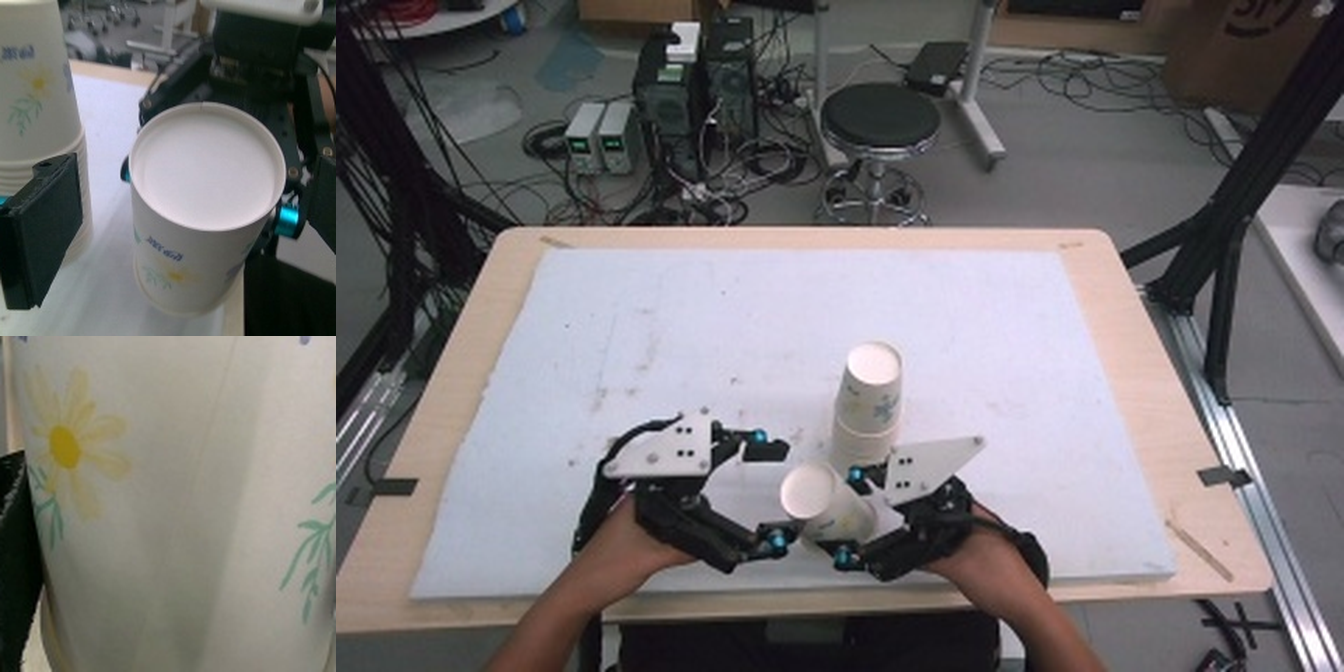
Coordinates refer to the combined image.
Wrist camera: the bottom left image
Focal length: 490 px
The spot at pixel (x=151, y=643) is how far from the camera?
approx. 3.3 in
depth of the cup at pixel (x=182, y=467)
approx. 2.8 in
How far do you reckon the spot at pixel (x=115, y=364) is from the cup at pixel (x=182, y=467)?
approx. 0.7 in
Depth reading at the spot at pixel (x=252, y=478)?
approx. 2.9 in
